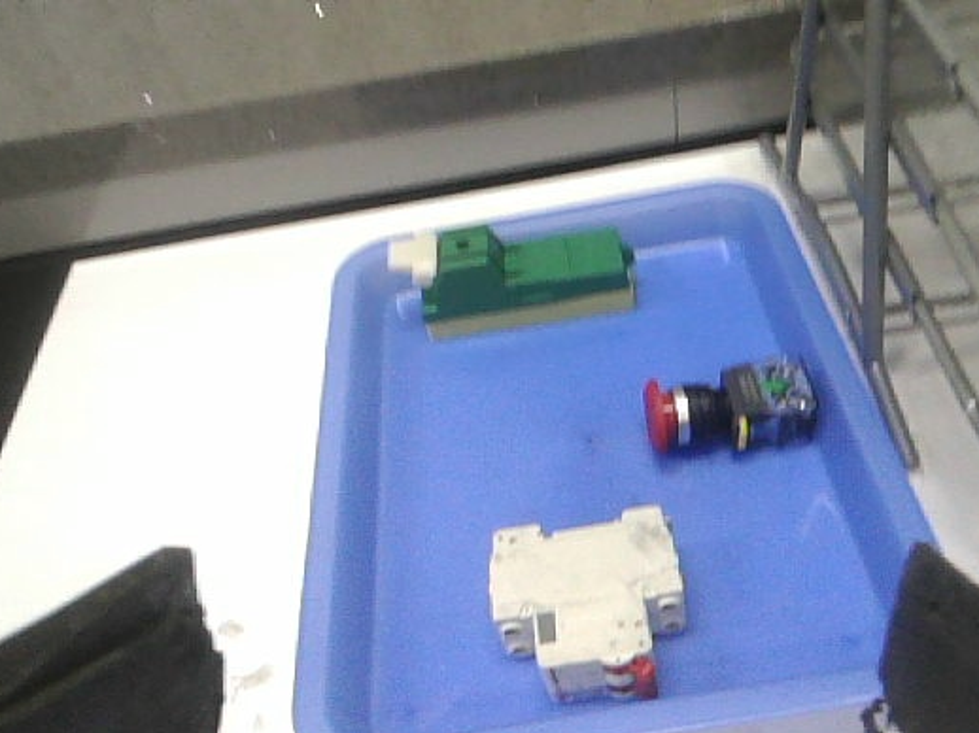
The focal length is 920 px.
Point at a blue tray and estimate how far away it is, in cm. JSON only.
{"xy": [454, 439], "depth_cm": 47.6}
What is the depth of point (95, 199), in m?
0.608
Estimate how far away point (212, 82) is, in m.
0.584
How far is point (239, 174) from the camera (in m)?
0.606
